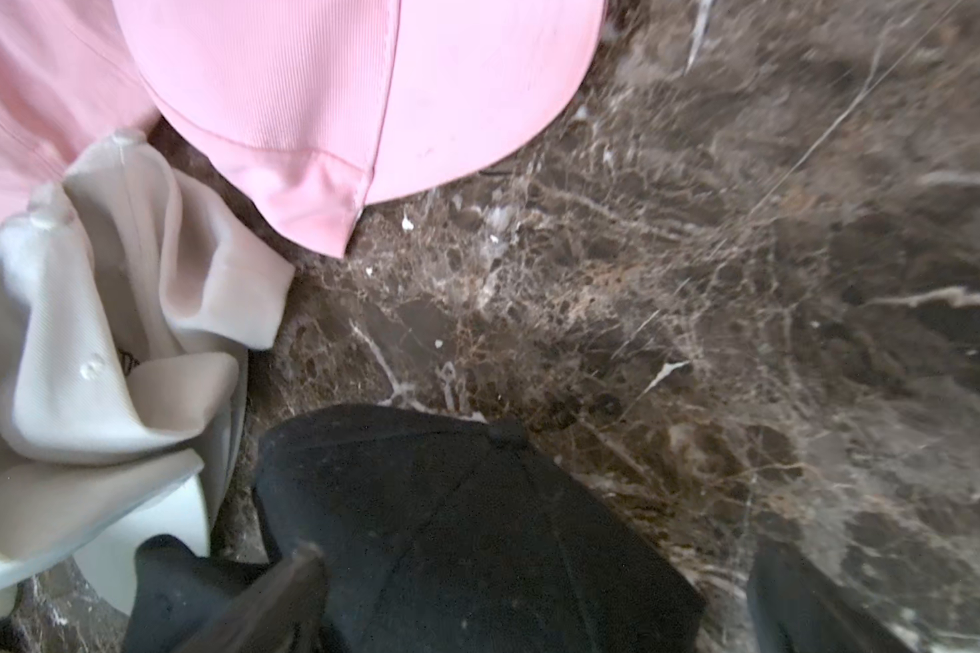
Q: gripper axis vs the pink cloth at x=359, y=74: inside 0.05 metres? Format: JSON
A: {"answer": false}
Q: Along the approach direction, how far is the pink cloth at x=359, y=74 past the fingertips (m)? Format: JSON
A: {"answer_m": 0.137}
